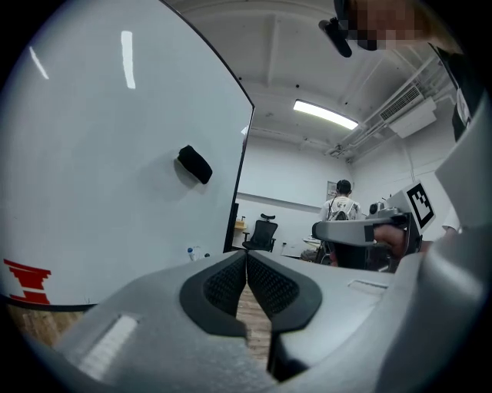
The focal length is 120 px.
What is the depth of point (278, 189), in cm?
282.9
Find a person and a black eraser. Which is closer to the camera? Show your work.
Person: at (342, 206), depth ≈ 107.3 cm
Black eraser: at (194, 164), depth ≈ 28.8 cm
Depths: 28.8 < 107.3
Closer to the camera: black eraser
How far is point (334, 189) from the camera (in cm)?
274.3
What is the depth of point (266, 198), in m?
2.830
